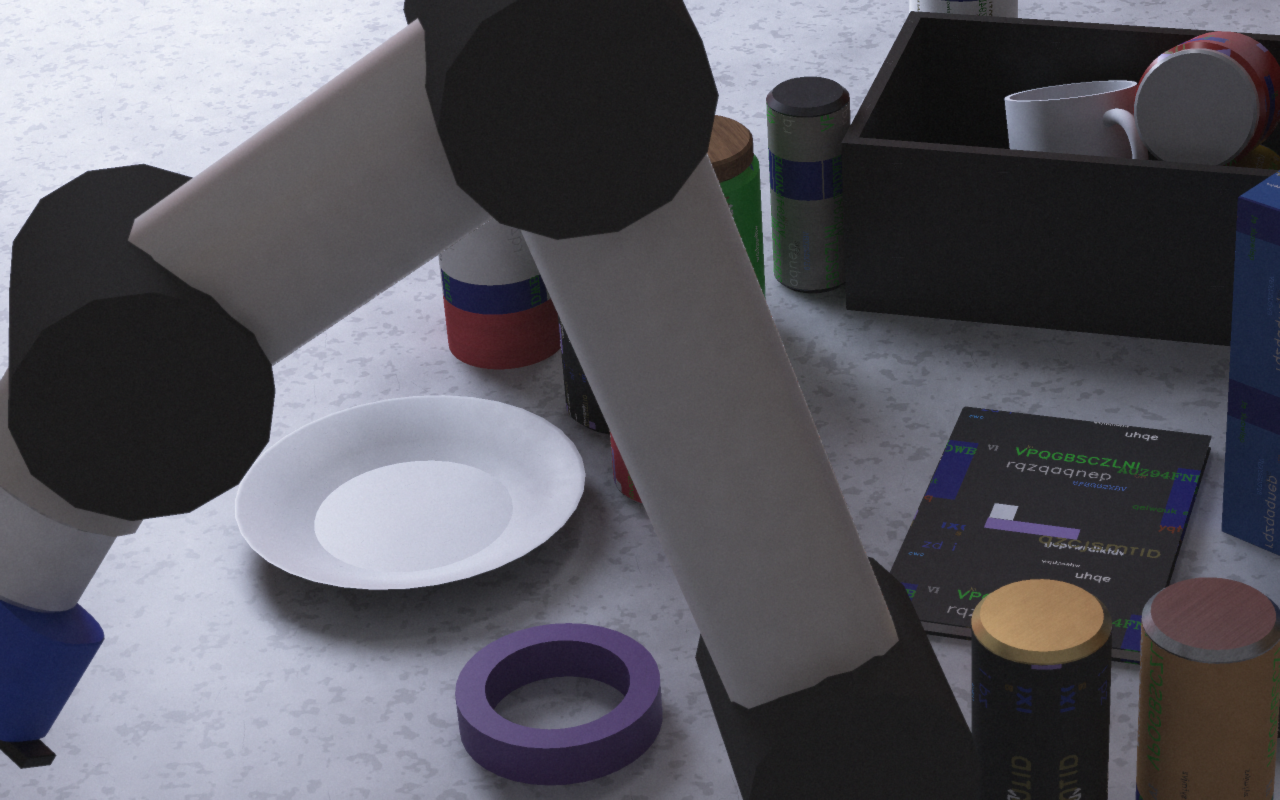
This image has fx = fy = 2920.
is the roll of tape at 563,746 over 0.2 m wide
(yes/no)
no
If I'm looking through this camera, how far away is the book at 1051,516 in metres? Digits only.
1.65
